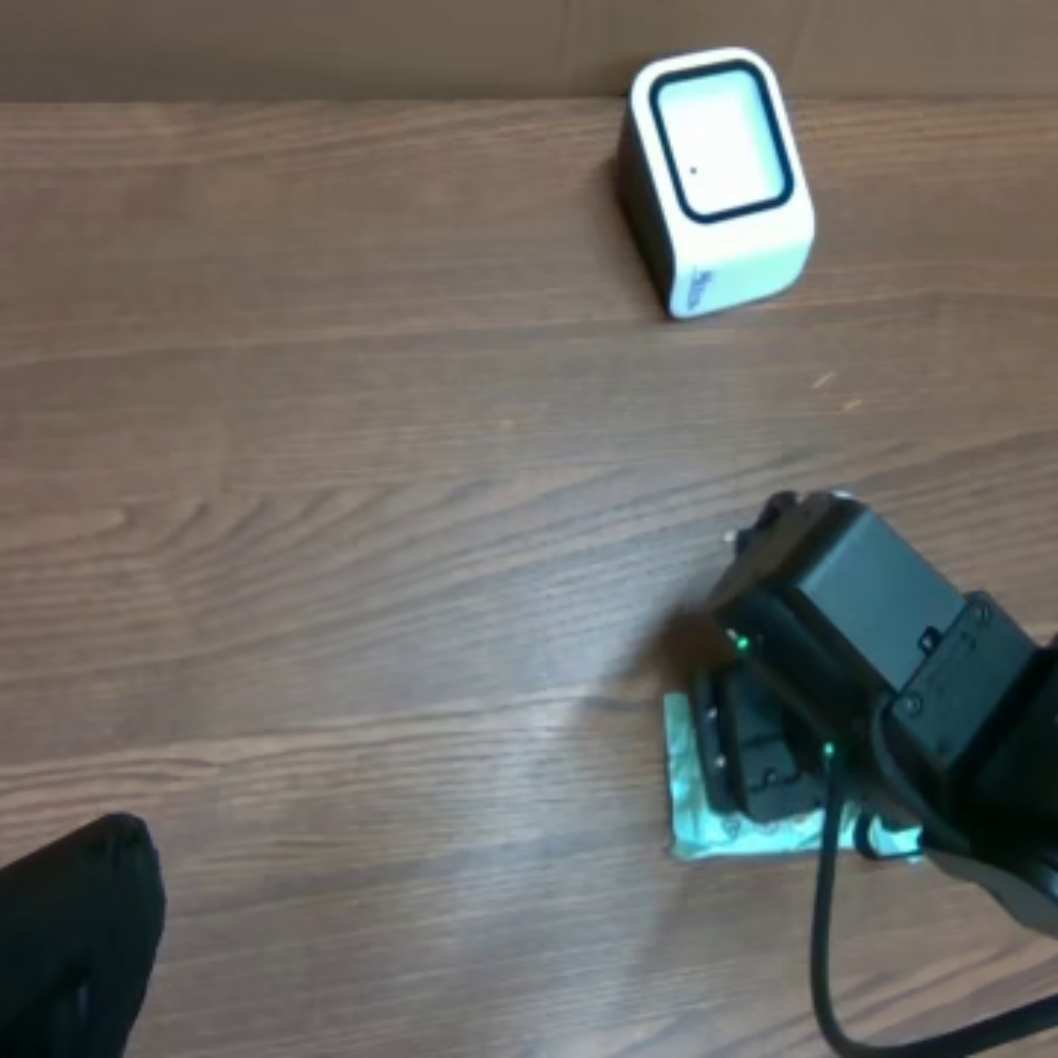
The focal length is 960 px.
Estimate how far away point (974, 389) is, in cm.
60.1
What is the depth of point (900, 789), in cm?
29.0
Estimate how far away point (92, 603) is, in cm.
47.2
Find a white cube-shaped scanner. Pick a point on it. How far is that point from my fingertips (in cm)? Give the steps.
Where the fingertips would meet: at (636, 869), depth ~ 9.5 cm
White cube-shaped scanner: at (715, 195), depth ~ 52.7 cm
Ahead = object depth - fingertip depth = 52.7 - 9.5 = 43.2 cm
Right of the fingertips ~ 4.0 cm
Down from the fingertips ~ -22.0 cm
Straight-line distance = sqrt(ahead**2 + right**2 + down**2) = sqrt(43.2**2 + 4.0**2 + (-22.0)**2) = 48.6 cm
